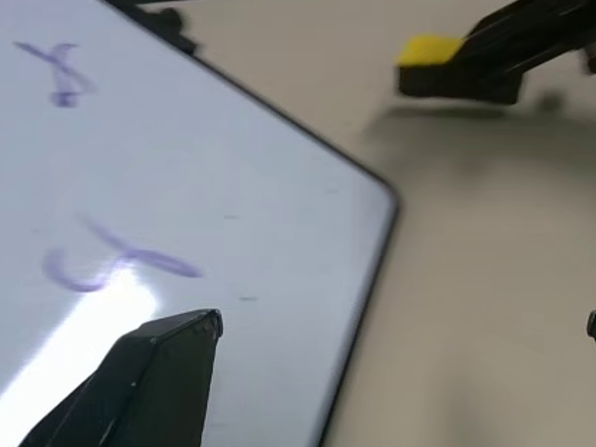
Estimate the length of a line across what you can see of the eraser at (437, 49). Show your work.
Physical size ≈ 3.1 cm
Edges: (401, 52), (458, 48)
Size in pixels = sqrt((458 - 401)^2 + (52 - 48)^2) = 57 px
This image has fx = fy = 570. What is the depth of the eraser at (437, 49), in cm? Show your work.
Depth = focal length * physical size / size in pixels = 570 * 3.1 / 57 = 31.0 cm
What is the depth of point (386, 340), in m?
0.208
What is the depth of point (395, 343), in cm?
20.8
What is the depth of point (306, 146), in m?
0.234
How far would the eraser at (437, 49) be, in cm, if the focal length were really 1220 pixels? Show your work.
Depth = focal length * physical size / size in pixels = 1220 * 3.1 / 57 = 66.4 cm
